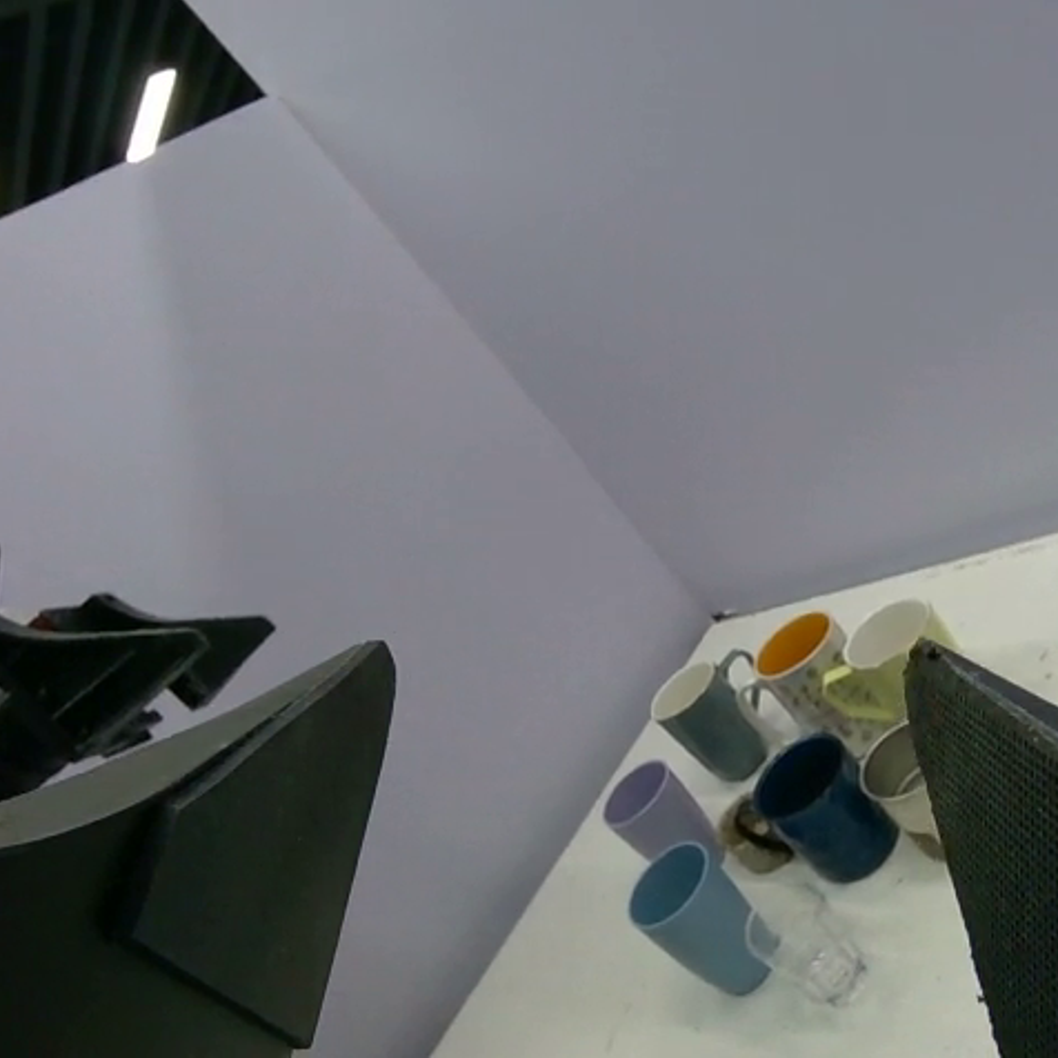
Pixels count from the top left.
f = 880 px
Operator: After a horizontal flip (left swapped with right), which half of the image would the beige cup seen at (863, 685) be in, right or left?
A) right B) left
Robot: B
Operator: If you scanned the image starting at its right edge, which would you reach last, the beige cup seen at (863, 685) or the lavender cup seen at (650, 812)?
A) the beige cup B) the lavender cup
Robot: B
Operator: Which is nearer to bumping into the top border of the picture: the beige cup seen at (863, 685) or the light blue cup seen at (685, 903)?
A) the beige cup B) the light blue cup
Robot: A
